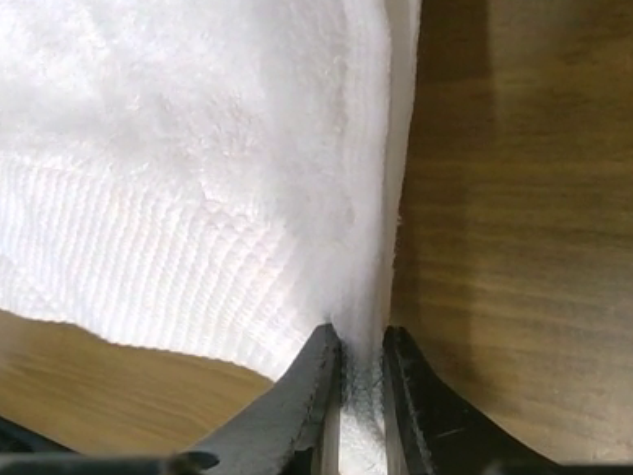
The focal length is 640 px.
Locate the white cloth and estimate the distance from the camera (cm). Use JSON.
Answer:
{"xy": [113, 96], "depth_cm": 18.8}

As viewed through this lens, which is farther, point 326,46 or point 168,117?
point 168,117

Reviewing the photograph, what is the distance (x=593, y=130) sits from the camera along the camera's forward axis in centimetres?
13.7

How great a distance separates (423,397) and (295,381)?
2.5cm

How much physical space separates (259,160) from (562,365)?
0.321 ft

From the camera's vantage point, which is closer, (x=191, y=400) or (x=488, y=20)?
(x=488, y=20)

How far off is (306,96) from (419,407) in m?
0.081

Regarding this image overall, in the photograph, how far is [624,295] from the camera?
0.483ft

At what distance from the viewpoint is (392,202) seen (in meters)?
0.142

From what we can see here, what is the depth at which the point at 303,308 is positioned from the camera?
0.557 ft

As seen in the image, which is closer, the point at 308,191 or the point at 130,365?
the point at 308,191

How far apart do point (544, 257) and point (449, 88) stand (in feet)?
0.157

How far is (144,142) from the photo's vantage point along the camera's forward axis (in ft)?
0.621

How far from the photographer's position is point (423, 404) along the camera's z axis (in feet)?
0.325

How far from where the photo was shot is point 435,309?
0.180 metres

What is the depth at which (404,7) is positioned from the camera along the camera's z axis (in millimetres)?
130

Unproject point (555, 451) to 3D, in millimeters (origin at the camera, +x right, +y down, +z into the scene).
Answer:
(70, 63, 176)

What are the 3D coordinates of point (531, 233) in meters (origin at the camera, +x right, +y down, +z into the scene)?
(0.053, -0.001, 0.155)
